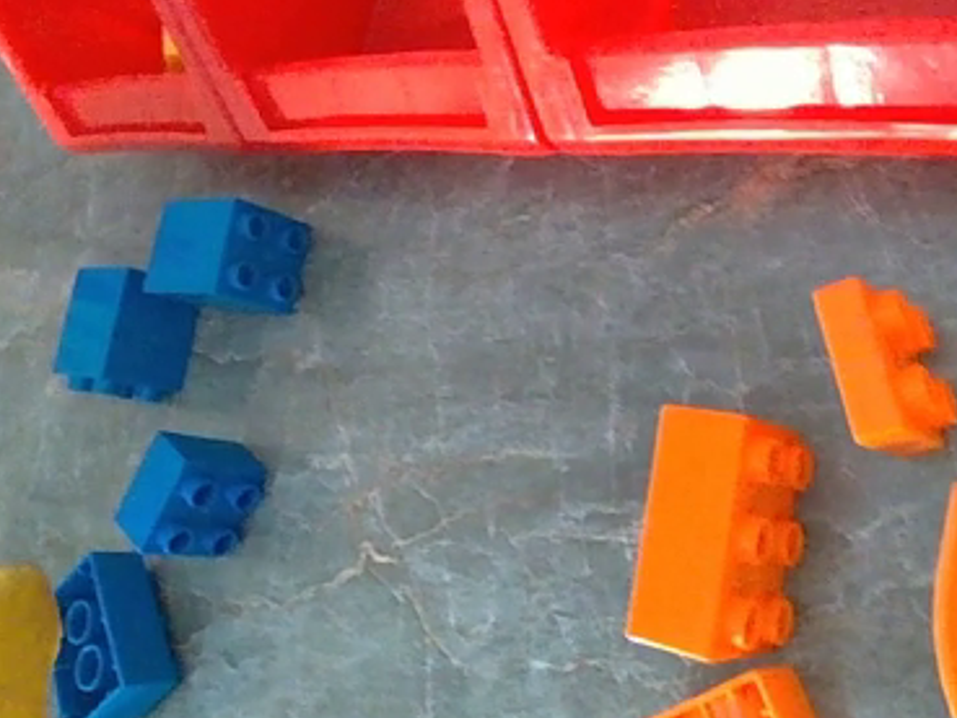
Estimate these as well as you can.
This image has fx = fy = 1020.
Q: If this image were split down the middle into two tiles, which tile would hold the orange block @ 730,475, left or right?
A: right
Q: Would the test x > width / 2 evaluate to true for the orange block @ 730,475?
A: yes
